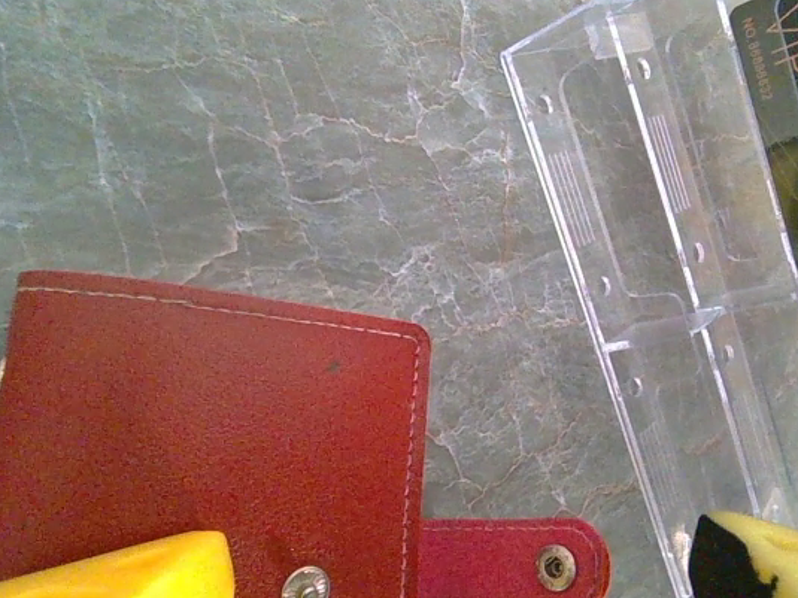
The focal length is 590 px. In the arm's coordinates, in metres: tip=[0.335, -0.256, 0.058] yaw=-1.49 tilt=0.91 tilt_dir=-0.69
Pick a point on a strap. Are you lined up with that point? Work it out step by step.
Strap: at (504, 565)
Spot straight below the gripper: (377, 525)
Offset right in the picture: about 0.022 m
Offset up in the picture: about -0.009 m
Picture right, in the arm's axes = (cos(yaw), sin(yaw)) = (cos(-1.49), sin(-1.49)) = (0.081, -0.997)
Picture up, in the arm's axes = (-sin(yaw), cos(yaw)) = (0.997, 0.081)
Move = offset right * picture right + offset up * picture up = 0.022 * (0.081, -0.997) + (-0.009) * (0.997, 0.081) = (-0.007, -0.023) m
Goal = tip + move = (0.335, -0.256) + (-0.007, -0.023) = (0.328, -0.279) m
Distance to move = sqrt((-0.007)^2 + (-0.023)^2) = 0.024 m
Lined up (within 0.02 m)? 0.024 >= 0.02, so no
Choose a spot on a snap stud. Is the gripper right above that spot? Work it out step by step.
Snap stud: at (302, 592)
Spot straight below the gripper: (377, 525)
Offset right in the picture: about -0.015 m
Offset up in the picture: about -0.010 m
Picture right, in the arm's axes = (cos(yaw), sin(yaw)) = (cos(-1.49), sin(-1.49)) = (0.081, -0.997)
Picture up, in the arm's axes = (-sin(yaw), cos(yaw)) = (0.997, 0.081)
Move = offset right * picture right + offset up * picture up = -0.015 * (0.081, -0.997) + (-0.010) * (0.997, 0.081) = (-0.011, 0.014) m
Goal = tip + move = (0.335, -0.256) + (-0.011, 0.014) = (0.324, -0.242) m
Distance to move = sqrt((-0.011)^2 + 0.014^2) = 0.018 m
Lined up (within 0.02 m)? 0.018 < 0.02, so yes
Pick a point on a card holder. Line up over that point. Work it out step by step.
Card holder: at (206, 431)
Spot straight below the gripper: (377, 525)
Offset right in the picture: about -0.032 m
Offset up in the picture: about 0.019 m
Picture right, in the arm's axes = (cos(yaw), sin(yaw)) = (cos(-1.49), sin(-1.49)) = (0.081, -0.997)
Picture up, in the arm's axes = (-sin(yaw), cos(yaw)) = (0.997, 0.081)
Move = offset right * picture right + offset up * picture up = -0.032 * (0.081, -0.997) + 0.019 * (0.997, 0.081) = (0.016, 0.033) m
Goal = tip + move = (0.335, -0.256) + (0.016, 0.033) = (0.351, -0.223) m
Distance to move = sqrt(0.016^2 + 0.033^2) = 0.037 m
Lined up before moving (within 0.02 m)? 0.037 >= 0.02, so no
